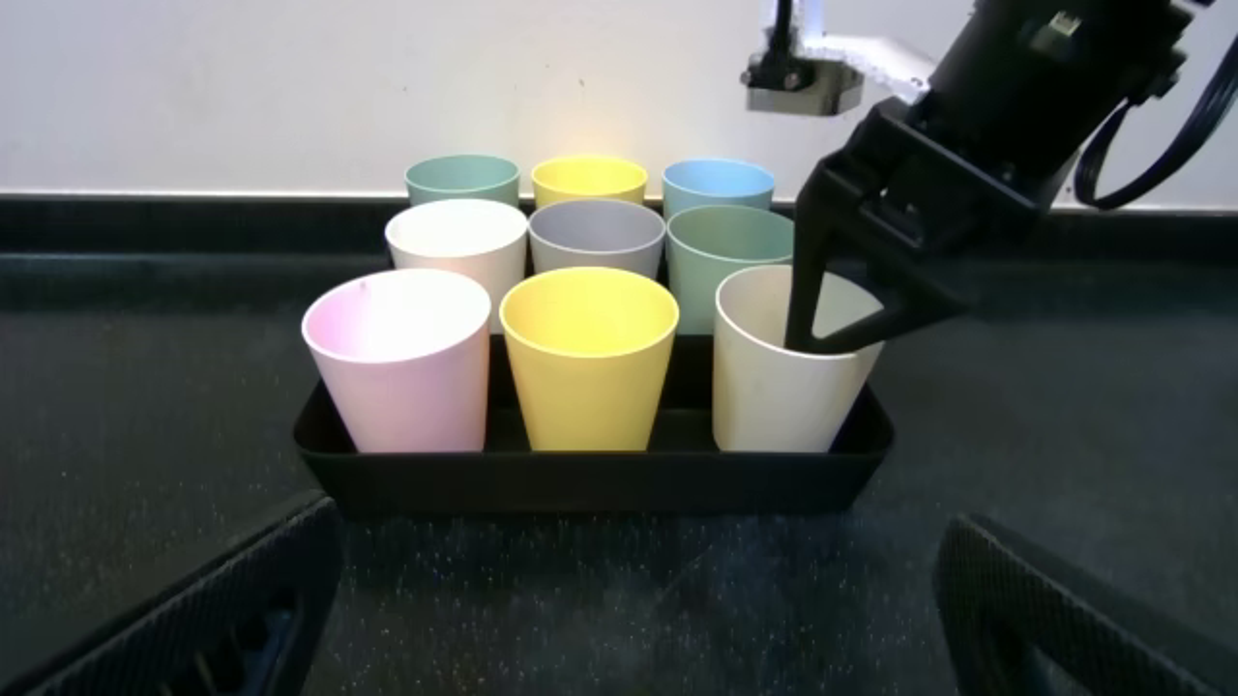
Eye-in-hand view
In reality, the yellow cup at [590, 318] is 2.5 in wide.
